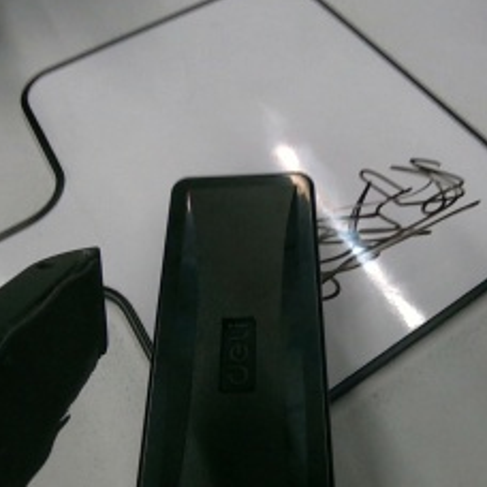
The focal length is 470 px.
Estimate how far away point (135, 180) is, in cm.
19.8
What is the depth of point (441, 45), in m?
0.23
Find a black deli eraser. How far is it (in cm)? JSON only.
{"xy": [238, 417], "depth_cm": 12.1}
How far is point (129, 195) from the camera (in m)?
0.19
